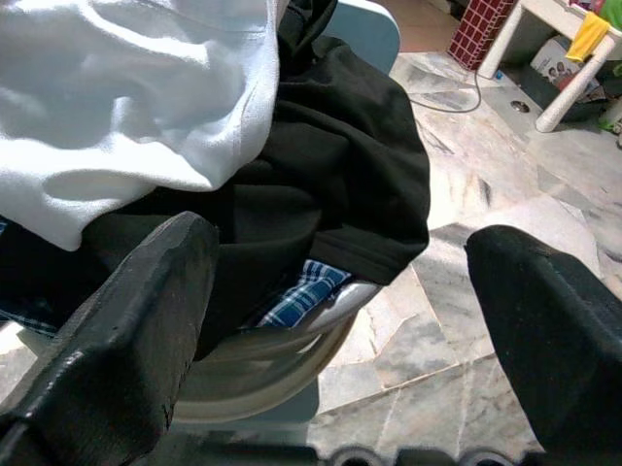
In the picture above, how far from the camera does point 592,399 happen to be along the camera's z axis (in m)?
0.061

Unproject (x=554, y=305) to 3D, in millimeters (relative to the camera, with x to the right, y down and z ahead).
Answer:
(42, 13, 68)

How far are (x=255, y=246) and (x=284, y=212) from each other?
0.036m

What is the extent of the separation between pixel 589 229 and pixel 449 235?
1.631 feet

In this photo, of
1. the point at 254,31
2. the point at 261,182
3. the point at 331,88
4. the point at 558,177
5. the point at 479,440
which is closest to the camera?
the point at 254,31

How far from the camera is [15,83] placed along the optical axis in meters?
0.161

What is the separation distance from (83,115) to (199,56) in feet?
0.181

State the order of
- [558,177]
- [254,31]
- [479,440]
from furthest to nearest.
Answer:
1. [558,177]
2. [479,440]
3. [254,31]

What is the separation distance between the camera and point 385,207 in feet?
0.817

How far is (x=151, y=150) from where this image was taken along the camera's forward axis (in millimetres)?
159

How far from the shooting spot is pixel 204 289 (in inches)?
3.76

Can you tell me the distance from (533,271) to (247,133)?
134mm

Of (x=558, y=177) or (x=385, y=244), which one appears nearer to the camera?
(x=385, y=244)

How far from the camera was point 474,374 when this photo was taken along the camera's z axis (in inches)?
33.86

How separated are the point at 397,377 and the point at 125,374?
2.787ft

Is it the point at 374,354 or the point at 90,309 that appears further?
the point at 374,354

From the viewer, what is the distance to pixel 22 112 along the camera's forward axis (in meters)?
0.162

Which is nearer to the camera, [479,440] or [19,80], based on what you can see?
[19,80]

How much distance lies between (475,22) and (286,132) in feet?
5.682

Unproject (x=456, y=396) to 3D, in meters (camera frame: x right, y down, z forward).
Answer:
(0.308, 0.352, 0.825)

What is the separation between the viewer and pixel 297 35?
0.886 ft

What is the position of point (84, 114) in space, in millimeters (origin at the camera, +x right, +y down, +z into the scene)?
(-93, -48, 161)

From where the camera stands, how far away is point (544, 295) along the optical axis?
70 mm
